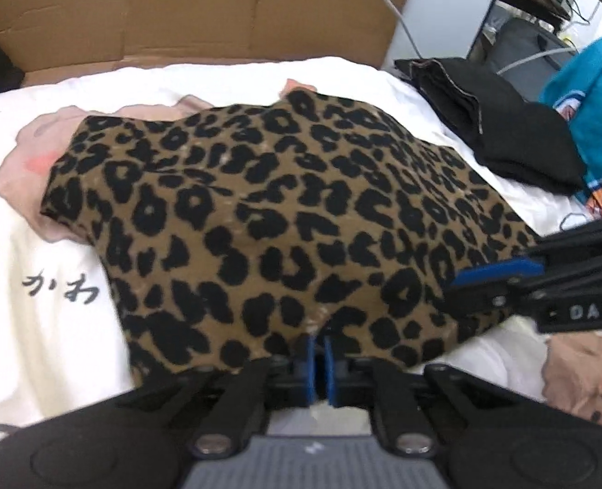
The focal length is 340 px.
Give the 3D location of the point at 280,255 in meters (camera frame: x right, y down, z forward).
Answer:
(-0.009, 0.005, 0.150)

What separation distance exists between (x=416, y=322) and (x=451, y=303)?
2.3 centimetres

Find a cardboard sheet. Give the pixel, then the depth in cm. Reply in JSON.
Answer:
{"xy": [179, 7], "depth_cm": 40.3}

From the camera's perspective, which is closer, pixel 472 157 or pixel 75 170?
pixel 75 170

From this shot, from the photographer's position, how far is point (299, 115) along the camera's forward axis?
0.226 m

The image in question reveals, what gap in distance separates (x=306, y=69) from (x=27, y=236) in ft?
1.278

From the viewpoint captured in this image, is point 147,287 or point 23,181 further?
point 23,181

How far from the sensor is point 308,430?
134 millimetres

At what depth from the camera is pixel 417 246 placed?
0.586 feet

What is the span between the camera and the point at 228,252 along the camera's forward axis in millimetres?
149

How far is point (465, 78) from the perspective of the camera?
0.389 meters

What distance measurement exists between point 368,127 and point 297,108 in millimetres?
54

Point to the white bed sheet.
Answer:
(8,288)

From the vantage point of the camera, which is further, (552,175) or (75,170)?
(552,175)

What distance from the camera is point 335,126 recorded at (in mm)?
229

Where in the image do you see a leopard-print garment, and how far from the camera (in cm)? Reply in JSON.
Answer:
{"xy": [271, 223], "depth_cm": 15.4}

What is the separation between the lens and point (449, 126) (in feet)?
1.349

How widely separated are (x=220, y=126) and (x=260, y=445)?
0.648ft

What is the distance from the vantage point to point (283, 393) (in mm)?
90

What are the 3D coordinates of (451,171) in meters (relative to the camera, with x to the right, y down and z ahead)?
(0.132, -0.066, 0.281)
